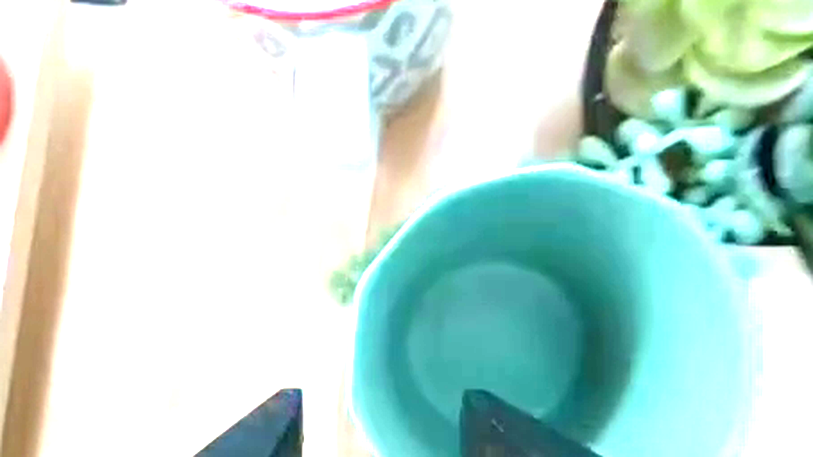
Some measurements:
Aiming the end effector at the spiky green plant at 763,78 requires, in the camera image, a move up.
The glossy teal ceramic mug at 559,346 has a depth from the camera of 0.214 metres.
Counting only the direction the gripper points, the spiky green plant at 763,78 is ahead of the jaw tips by 0.055 metres.
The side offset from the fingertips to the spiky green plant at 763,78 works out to 0.093 metres right.
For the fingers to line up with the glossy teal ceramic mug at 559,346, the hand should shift 0.072 metres right.
